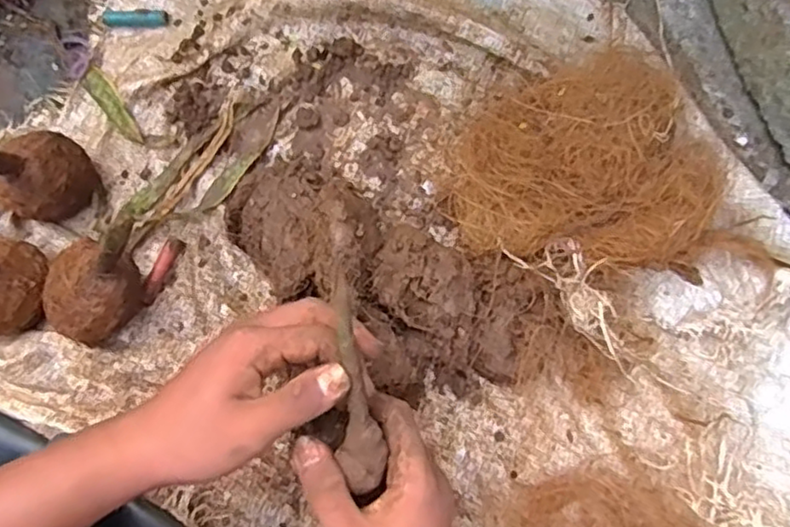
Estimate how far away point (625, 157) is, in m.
0.517
